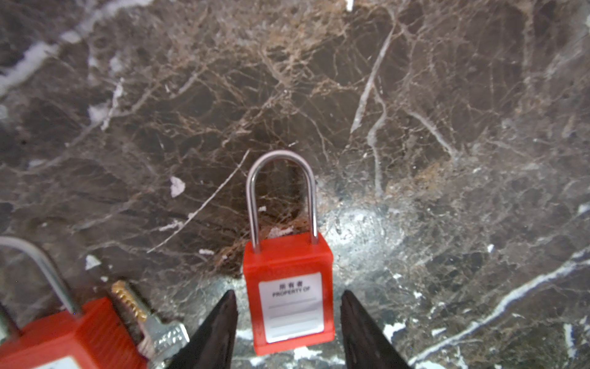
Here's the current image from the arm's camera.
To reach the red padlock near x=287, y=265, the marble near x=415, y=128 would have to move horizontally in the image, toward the left.
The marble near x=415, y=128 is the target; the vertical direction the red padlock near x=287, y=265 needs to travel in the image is up.
